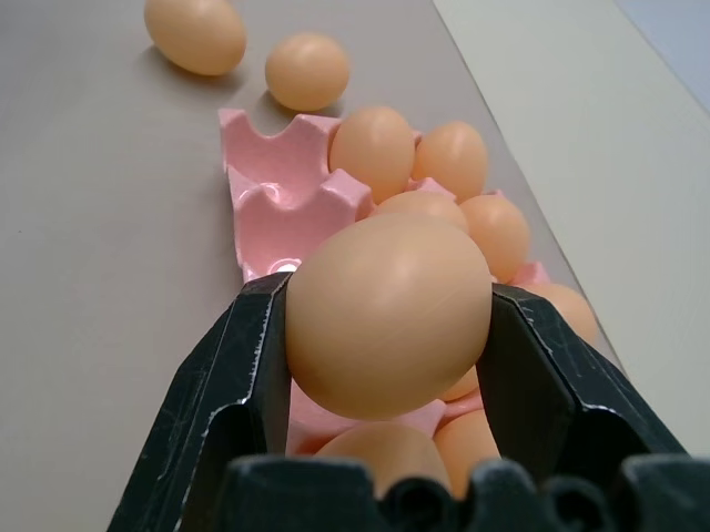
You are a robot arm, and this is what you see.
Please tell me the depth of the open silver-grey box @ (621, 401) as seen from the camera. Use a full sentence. I don't see the open silver-grey box anywhere in the frame.
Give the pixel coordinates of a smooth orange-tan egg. (388, 317)
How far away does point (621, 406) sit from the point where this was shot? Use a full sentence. The z-distance from the camera to point (621, 406) is 60 mm.
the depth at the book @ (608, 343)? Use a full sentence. I don't see a book.
